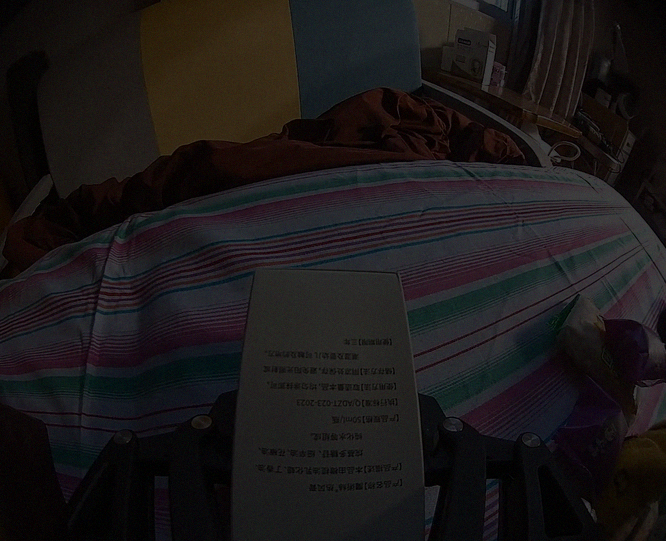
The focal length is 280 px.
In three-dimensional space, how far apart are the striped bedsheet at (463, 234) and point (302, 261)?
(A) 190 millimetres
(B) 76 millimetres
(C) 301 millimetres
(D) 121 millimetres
(D)
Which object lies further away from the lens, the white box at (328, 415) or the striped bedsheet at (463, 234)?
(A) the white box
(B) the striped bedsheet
(B)
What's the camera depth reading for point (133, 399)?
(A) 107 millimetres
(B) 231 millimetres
(A)
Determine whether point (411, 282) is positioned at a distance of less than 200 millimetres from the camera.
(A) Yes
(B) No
(A)
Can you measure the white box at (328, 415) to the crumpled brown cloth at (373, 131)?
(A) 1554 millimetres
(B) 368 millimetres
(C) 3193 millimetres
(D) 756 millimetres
(B)
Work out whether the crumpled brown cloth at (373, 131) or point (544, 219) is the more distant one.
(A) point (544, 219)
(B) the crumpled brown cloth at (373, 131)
(B)
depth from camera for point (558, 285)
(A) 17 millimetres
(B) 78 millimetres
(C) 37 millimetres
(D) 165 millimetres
(D)
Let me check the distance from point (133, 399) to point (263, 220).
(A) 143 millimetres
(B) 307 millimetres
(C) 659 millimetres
(A)
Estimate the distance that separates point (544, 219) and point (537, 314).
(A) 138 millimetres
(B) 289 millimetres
(A)
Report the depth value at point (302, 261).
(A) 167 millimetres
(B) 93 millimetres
(A)
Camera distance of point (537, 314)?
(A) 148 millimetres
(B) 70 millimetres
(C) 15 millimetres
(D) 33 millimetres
(A)
